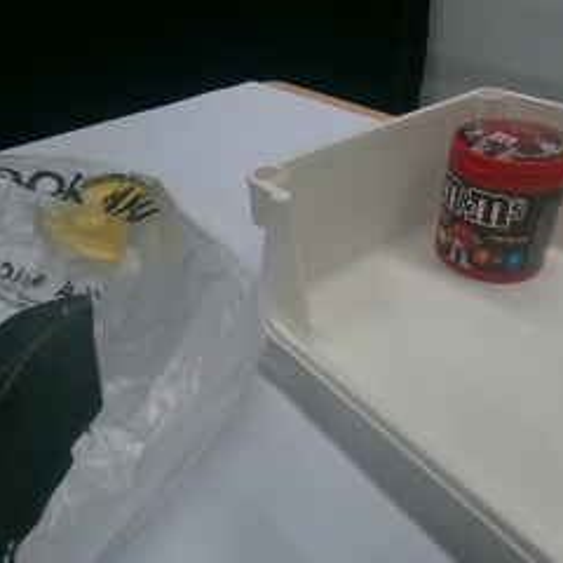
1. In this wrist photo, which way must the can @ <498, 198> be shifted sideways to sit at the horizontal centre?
left
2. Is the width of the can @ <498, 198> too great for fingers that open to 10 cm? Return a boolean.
false
